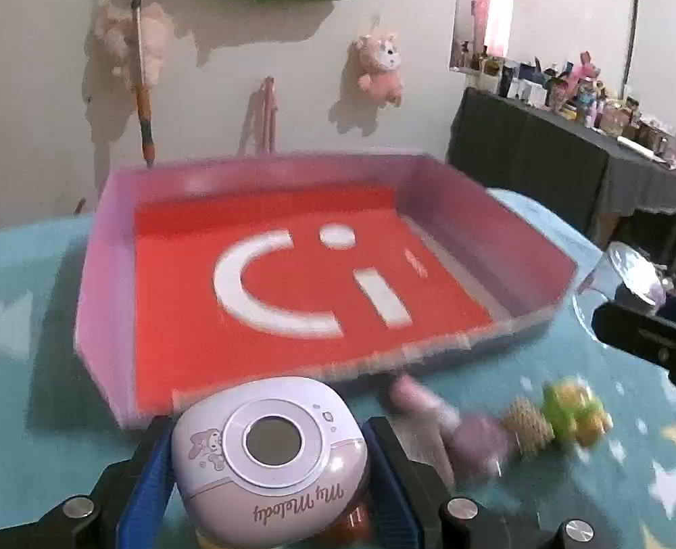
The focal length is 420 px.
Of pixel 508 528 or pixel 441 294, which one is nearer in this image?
pixel 508 528

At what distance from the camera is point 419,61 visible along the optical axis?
1.348 m

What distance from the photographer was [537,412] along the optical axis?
213 mm

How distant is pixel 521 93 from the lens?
1.444m

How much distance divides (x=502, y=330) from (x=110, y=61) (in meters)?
1.192

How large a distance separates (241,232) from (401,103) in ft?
4.078

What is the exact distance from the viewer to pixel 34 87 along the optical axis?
0.870 metres

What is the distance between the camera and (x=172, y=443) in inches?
3.68

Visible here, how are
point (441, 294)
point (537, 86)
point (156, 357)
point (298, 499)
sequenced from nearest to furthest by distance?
point (298, 499)
point (156, 357)
point (441, 294)
point (537, 86)

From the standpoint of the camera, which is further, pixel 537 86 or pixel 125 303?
pixel 537 86

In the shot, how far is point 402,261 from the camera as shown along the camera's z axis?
36.2 centimetres

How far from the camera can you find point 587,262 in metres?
0.433

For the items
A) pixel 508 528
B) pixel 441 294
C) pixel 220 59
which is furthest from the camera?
pixel 220 59

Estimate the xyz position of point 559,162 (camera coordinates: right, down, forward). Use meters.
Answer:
(0.698, -0.358, 1.141)

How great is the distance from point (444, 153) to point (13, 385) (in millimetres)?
1657

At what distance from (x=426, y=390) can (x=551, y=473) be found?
0.313 feet

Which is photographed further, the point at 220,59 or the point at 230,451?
the point at 220,59

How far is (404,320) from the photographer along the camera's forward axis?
11.71 inches

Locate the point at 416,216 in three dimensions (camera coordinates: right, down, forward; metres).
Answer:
(0.086, -0.064, 0.445)

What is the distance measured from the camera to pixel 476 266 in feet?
1.226

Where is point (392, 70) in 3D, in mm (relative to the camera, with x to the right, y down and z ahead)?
(194, -653, 1224)

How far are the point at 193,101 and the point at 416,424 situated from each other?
1188mm

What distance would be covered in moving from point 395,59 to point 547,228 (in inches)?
37.59
